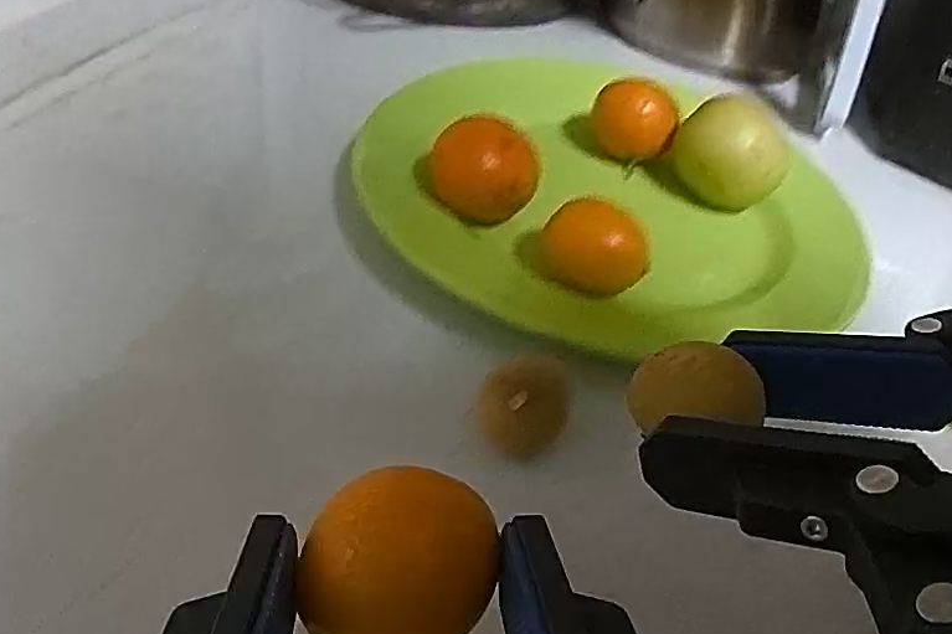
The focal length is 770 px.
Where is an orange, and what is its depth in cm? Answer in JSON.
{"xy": [395, 572], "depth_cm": 10.8}
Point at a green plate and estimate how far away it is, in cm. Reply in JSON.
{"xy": [781, 264], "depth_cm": 28.1}
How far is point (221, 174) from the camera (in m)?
0.320
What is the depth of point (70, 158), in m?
0.330
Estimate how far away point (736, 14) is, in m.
0.407
